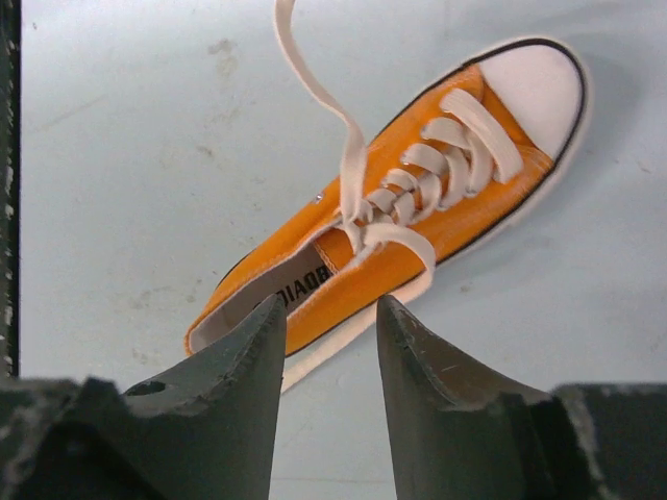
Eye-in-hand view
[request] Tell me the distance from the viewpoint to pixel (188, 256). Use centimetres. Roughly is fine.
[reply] 31
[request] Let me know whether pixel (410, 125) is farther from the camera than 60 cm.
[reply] No.
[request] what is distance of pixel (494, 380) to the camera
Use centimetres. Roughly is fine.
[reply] 8
